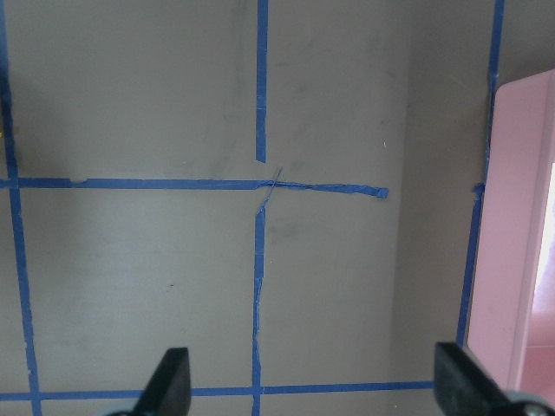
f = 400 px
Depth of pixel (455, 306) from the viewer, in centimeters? 45.9 cm
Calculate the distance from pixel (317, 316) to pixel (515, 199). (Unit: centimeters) 23.1 cm
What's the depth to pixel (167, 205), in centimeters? 41.1 cm
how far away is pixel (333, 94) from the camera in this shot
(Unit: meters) 0.403 m
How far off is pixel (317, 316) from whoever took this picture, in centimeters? 44.7 cm
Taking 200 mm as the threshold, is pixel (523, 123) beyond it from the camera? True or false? true
